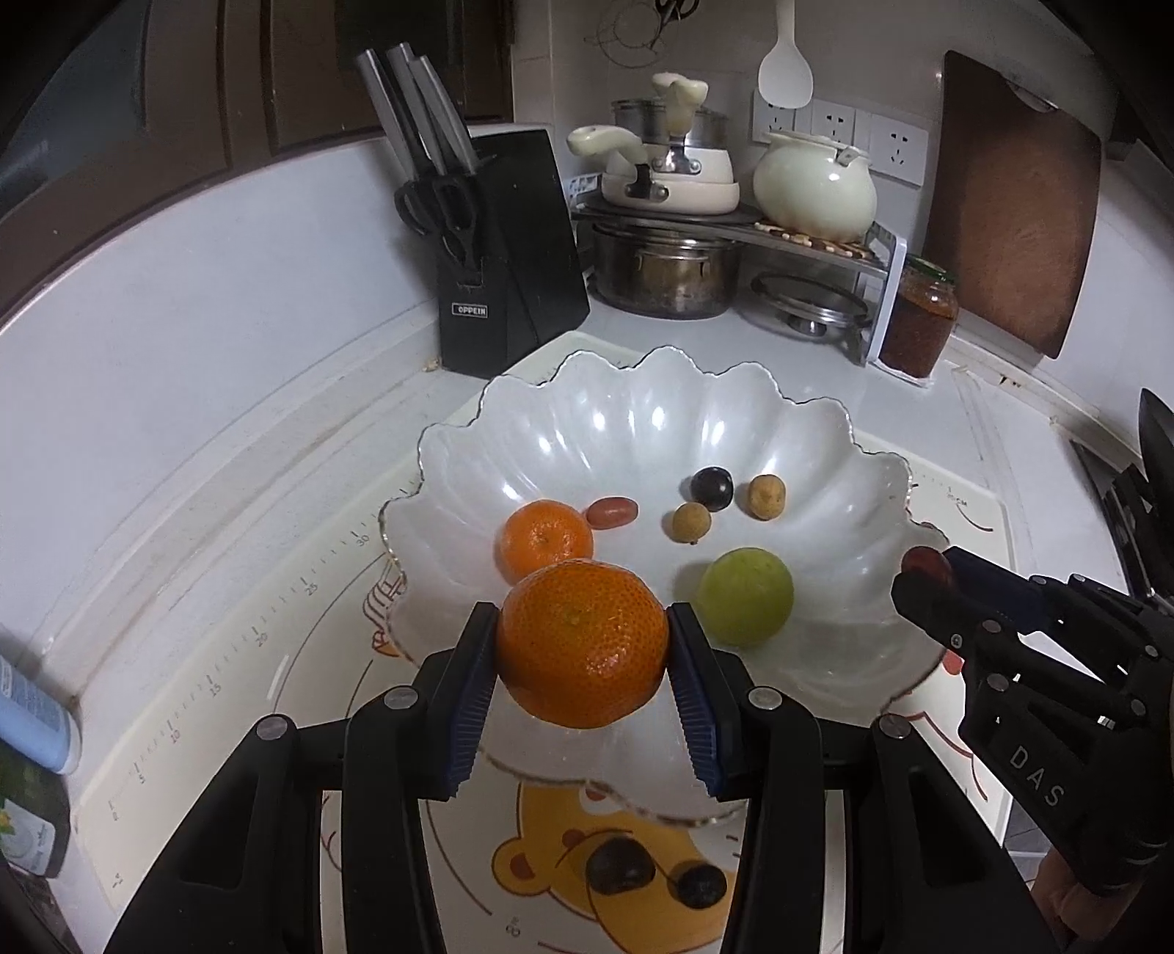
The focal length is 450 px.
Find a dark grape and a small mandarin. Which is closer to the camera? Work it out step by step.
Dark grape: at (710, 486), depth ≈ 27.1 cm
Small mandarin: at (545, 538), depth ≈ 22.1 cm
Comparison: 22.1 < 27.1
Closer to the camera: small mandarin
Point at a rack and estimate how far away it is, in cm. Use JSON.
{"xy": [790, 241], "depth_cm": 39.7}
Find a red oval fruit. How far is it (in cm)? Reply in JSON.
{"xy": [611, 512], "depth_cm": 26.4}
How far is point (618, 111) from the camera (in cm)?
39.2
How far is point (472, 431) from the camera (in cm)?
26.2
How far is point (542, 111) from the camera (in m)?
0.444
